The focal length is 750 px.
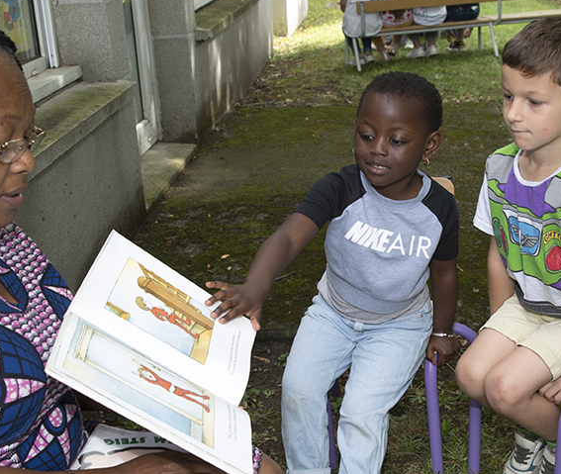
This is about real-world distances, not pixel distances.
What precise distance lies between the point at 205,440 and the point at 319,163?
4604 millimetres

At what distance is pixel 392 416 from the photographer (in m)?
3.03

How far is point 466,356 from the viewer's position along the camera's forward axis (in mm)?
2422

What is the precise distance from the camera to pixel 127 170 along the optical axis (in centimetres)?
459

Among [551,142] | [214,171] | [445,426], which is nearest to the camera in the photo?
[551,142]

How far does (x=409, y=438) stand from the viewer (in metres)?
2.88

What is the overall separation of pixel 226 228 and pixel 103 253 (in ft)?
10.2

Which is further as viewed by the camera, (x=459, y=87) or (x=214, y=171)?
(x=459, y=87)

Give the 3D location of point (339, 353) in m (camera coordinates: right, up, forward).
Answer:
(0.19, -0.38, 2.43)

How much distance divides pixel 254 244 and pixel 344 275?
2119 mm

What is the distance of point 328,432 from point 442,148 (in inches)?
163

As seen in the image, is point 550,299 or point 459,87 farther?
point 459,87

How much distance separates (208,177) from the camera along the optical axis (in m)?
5.80

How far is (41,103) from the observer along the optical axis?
3884 mm

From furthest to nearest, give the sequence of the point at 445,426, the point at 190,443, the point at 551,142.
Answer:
the point at 445,426 → the point at 551,142 → the point at 190,443

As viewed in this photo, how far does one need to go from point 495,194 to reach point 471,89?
602 cm

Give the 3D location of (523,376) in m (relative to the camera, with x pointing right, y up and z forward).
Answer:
(0.72, -0.42, 2.26)

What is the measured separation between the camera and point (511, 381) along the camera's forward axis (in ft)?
7.42

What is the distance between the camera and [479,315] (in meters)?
3.68

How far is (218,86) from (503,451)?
509 cm

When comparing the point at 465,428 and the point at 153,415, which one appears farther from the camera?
the point at 465,428

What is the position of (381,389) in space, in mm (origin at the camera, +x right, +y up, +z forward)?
(310, -470, 2325)

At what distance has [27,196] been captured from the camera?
3247 millimetres
